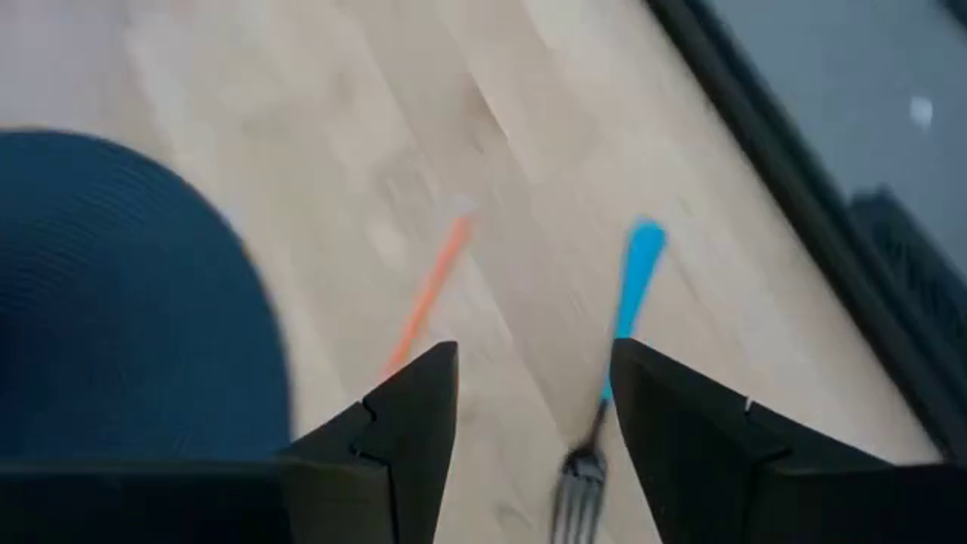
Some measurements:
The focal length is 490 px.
The distance separating the orange stick from the fingertips is 6.6 inches.
The distance separating the long teal utensil at <579, 493> from the fingertips is 6.3 inches.
